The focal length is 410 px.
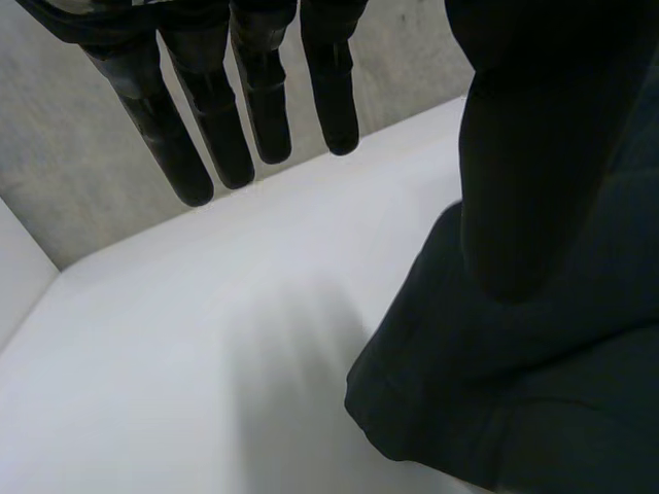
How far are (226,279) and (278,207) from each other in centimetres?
16.4

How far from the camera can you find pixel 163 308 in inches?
16.92

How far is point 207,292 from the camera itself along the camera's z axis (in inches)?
16.73

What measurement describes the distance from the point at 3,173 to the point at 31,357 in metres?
0.32

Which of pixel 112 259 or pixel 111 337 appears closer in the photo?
pixel 111 337

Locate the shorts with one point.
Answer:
[515,401]

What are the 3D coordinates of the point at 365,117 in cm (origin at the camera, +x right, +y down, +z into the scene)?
(5.9, -22.6, 68.7)

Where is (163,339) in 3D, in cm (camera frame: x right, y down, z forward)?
(-15.7, 8.4, 37.9)

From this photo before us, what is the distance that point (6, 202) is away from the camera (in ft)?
1.98

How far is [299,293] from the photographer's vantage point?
14.64 inches

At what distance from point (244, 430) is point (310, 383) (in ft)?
0.17

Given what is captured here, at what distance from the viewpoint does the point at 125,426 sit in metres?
0.30

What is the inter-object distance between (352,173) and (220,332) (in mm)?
315

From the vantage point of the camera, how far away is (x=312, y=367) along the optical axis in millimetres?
291

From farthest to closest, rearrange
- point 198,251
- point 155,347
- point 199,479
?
1. point 198,251
2. point 155,347
3. point 199,479

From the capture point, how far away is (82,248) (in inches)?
25.64

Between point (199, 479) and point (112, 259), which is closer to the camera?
point (199, 479)

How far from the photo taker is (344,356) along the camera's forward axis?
290mm
